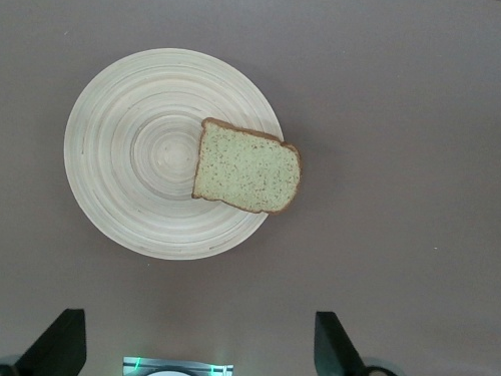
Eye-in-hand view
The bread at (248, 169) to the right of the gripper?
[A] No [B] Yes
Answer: B
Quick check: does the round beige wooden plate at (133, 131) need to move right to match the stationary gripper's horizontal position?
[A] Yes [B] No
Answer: A
